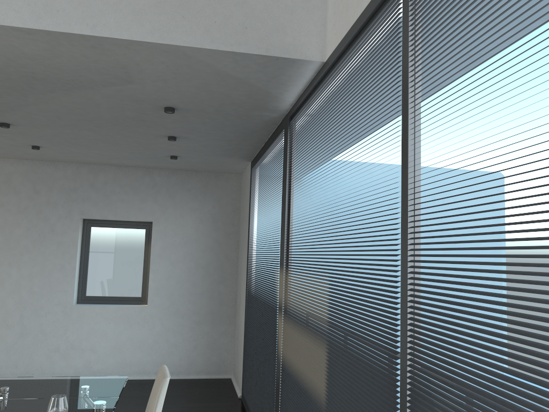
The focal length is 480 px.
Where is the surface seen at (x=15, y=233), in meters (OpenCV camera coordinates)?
(-3.21, 0.34, 5.90)

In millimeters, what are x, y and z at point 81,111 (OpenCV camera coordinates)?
(-1558, -760, 3842)

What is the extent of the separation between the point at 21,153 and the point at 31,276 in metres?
1.52

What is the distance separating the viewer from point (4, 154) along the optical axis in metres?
5.73

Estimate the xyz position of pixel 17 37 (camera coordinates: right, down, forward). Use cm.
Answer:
(-136, -90, 253)

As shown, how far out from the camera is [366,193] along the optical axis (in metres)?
2.04

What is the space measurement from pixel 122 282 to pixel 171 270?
0.70m

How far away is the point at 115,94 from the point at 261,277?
212cm

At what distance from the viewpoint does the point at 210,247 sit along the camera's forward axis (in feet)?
20.8

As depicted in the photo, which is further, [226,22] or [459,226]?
[226,22]

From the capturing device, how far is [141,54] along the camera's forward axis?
8.84 feet

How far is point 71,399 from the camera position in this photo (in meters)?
2.72

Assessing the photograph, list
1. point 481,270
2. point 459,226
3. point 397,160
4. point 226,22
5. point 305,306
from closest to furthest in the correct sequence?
point 481,270
point 459,226
point 397,160
point 226,22
point 305,306

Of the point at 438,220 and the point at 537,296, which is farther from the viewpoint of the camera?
the point at 438,220

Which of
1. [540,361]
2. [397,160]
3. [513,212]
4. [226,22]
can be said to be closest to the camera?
[540,361]

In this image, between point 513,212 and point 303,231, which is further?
point 303,231

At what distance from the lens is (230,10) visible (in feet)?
8.62

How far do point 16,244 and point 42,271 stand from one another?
45 centimetres

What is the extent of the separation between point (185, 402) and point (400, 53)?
14.8 feet

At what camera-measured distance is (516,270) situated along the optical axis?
107cm

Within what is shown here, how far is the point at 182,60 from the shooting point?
2.76 m

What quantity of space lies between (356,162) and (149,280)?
4.58 meters

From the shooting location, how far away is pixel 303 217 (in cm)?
312
